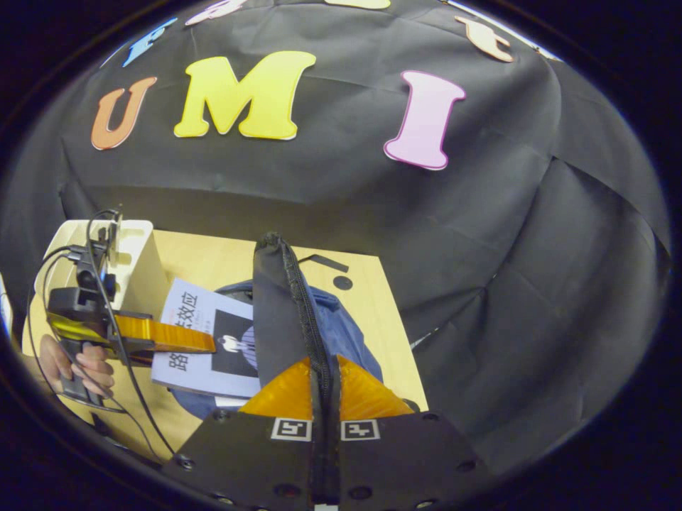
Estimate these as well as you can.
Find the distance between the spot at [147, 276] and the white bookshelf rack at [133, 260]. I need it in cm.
~6.9 cm.
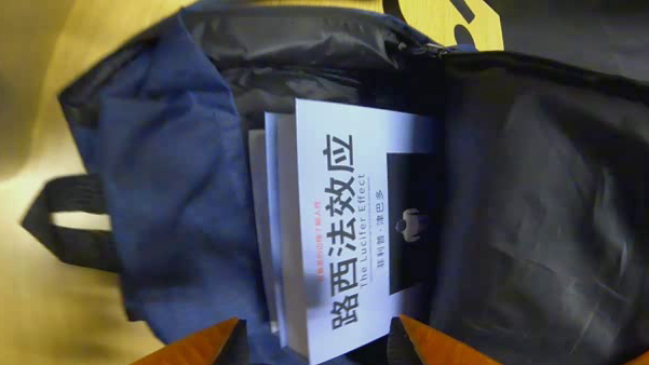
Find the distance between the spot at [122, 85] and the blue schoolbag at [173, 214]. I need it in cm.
~9.0 cm.
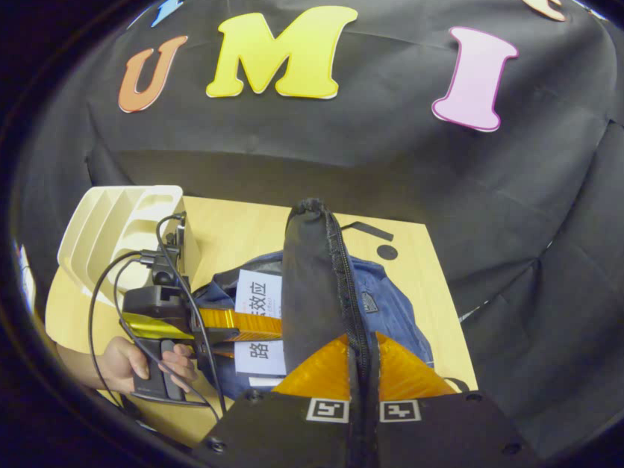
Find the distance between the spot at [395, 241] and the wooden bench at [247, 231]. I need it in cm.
~41.2 cm.
